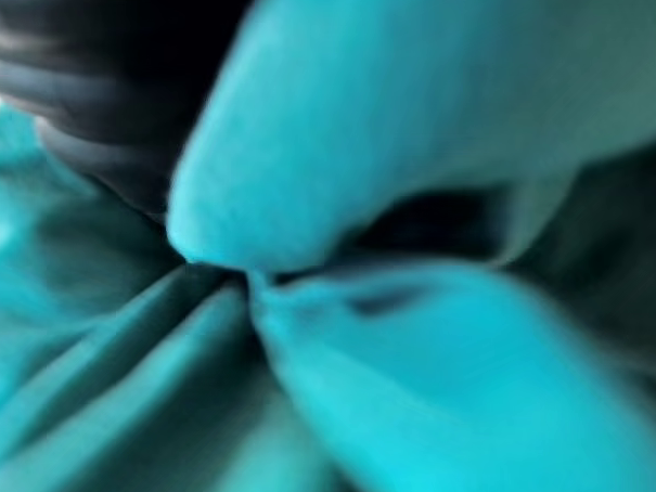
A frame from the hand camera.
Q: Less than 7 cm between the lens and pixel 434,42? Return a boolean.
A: True
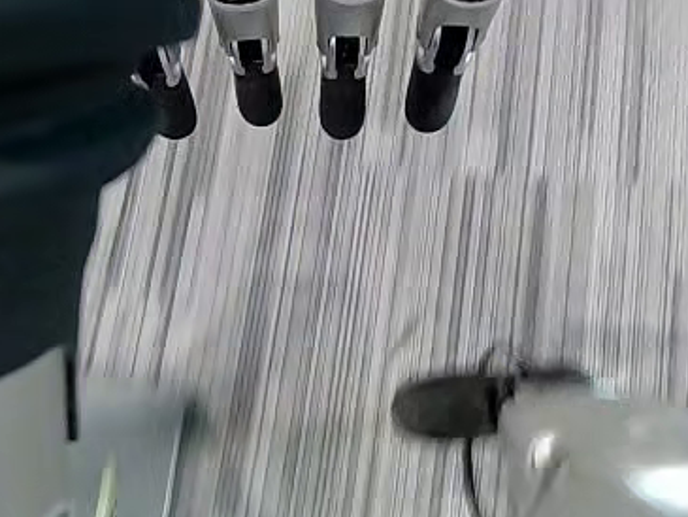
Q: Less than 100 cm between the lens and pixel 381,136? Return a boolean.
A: True
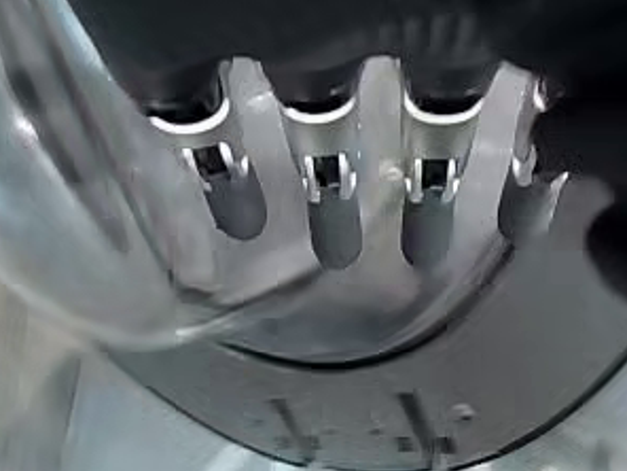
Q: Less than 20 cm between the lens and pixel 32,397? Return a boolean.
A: False
